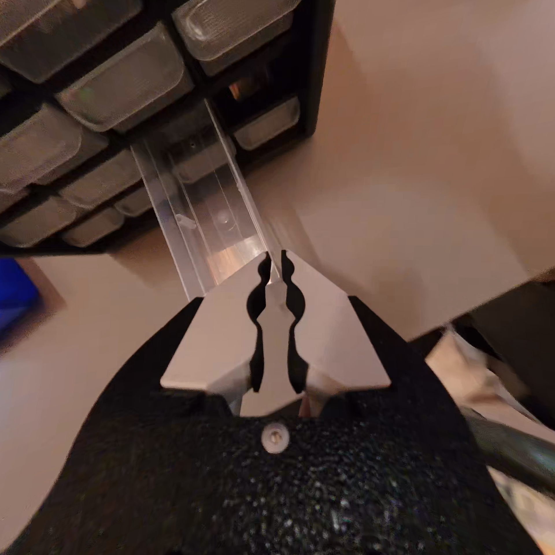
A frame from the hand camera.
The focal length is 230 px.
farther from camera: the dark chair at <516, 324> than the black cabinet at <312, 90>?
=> Yep
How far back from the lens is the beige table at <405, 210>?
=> 23.5 centimetres
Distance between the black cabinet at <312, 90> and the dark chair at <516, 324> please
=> 32.0 centimetres
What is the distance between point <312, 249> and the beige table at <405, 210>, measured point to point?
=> 10.1 centimetres
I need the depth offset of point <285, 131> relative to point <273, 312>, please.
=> -4.4 centimetres
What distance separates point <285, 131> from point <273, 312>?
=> 18.0 centimetres
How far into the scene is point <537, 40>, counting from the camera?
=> 20.8 centimetres
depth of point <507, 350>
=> 26.6 centimetres
